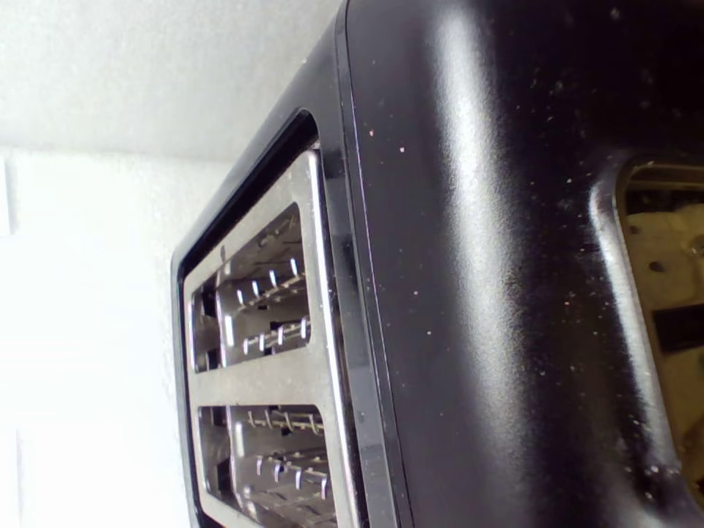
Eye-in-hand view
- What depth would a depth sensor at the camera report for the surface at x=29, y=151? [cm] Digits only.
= 48.1
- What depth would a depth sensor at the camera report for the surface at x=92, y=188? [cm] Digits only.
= 48.8
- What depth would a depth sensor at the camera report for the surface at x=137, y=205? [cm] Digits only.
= 49.6
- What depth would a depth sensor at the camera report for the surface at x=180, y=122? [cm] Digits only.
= 48.4
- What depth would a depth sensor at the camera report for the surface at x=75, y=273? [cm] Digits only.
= 45.6
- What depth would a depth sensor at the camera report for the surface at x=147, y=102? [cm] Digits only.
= 45.6
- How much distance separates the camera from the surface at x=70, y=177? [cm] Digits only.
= 48.5
